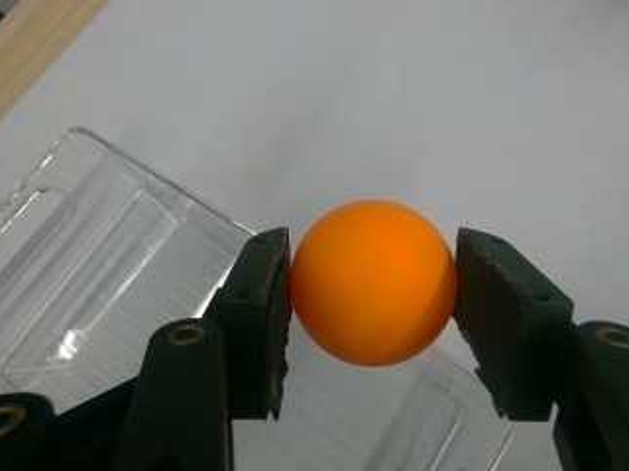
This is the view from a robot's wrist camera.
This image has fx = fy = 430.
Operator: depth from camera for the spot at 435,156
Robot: 27.8 cm
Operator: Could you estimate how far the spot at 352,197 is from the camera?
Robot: 27.6 cm
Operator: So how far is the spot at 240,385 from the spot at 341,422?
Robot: 18.5 cm
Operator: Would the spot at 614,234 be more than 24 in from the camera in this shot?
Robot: no
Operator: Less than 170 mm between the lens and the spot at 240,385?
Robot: yes
